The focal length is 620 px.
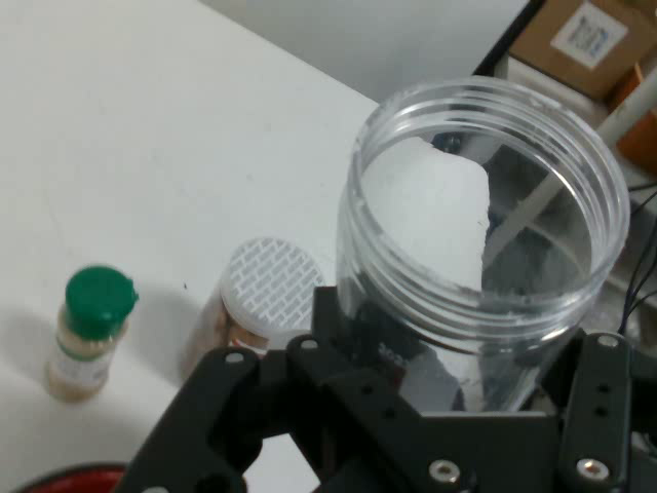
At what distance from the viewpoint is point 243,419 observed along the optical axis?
134 millimetres

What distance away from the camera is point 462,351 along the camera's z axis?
14.6 centimetres

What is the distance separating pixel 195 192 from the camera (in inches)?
21.56

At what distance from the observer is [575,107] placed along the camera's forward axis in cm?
123.0

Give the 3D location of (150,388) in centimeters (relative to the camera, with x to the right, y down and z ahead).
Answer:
(-12.2, 9.8, 42.6)

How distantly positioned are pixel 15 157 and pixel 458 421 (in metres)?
0.469

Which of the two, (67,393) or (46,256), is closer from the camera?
(67,393)

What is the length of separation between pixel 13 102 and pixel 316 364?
486mm

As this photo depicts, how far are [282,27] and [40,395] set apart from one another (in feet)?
2.699

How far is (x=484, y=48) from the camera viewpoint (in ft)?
3.411

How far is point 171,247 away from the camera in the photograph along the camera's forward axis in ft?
1.646

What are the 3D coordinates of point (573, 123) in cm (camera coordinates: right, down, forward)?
(6.6, -3.3, 17.0)

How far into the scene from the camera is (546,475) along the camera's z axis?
0.101m

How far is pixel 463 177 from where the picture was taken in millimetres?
186

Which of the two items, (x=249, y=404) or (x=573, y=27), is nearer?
(x=249, y=404)

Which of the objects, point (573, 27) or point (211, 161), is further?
point (573, 27)

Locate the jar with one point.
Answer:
(484, 257)

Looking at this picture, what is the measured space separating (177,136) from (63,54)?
126mm
